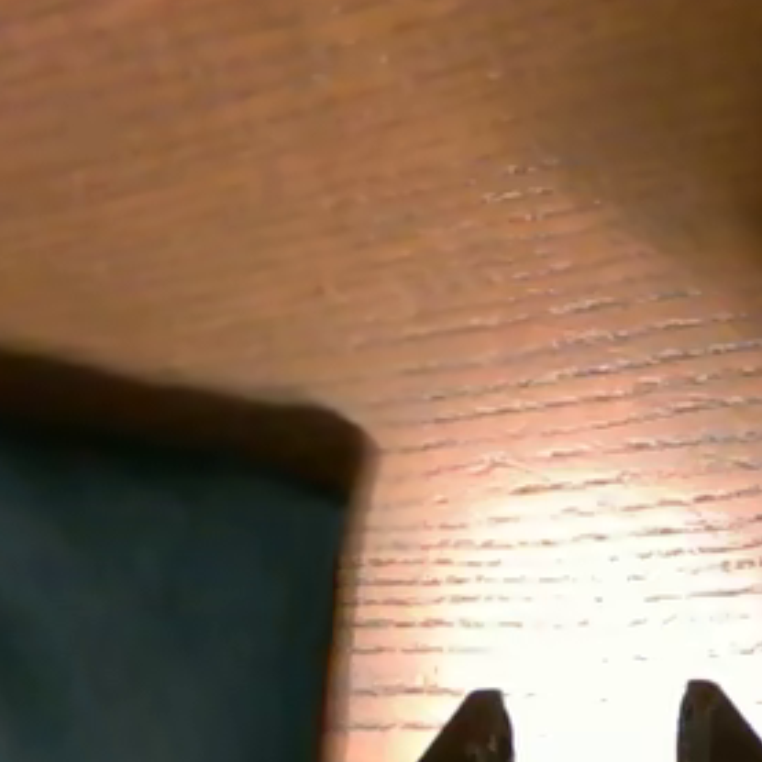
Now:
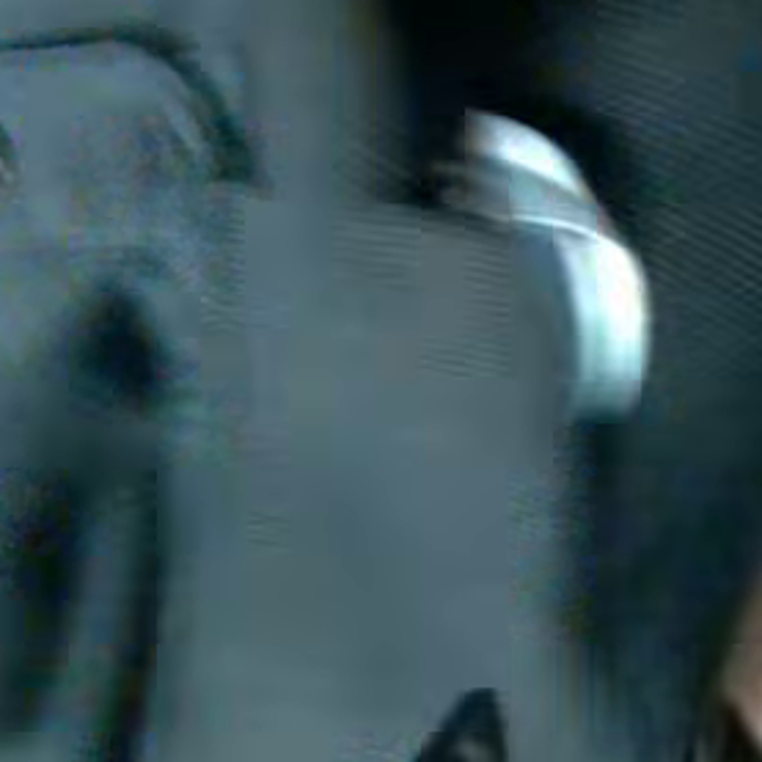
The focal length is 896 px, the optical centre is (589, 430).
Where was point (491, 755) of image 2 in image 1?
on the gripper
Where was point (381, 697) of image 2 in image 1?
out of view
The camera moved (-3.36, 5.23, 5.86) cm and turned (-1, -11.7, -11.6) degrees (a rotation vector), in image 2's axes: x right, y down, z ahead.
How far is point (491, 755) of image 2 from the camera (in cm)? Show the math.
Same point in image 1: it moves with the camera, so can't triangulate
Depth: about 7.9 cm
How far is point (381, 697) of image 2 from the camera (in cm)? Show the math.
Same point in image 1: out of view, so can't triangulate
Depth: about 15.4 cm
